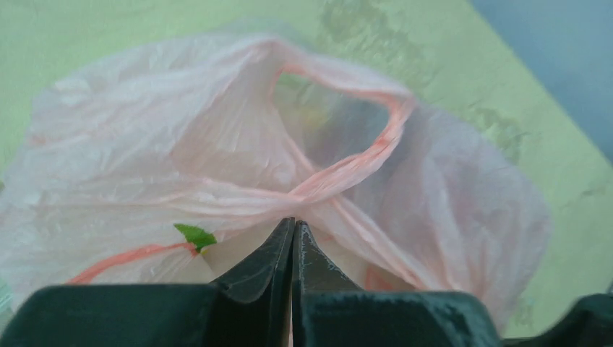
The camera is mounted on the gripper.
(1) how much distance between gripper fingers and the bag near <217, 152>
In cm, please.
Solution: 13.6 centimeters
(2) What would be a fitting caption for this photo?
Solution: Gripper reaching toward a crumpled pinkish-white plastic bag
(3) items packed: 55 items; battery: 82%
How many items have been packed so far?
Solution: So far, 55 items have been packed.
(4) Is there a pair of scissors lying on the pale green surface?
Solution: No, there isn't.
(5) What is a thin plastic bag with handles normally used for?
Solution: Carrying shopping or other items
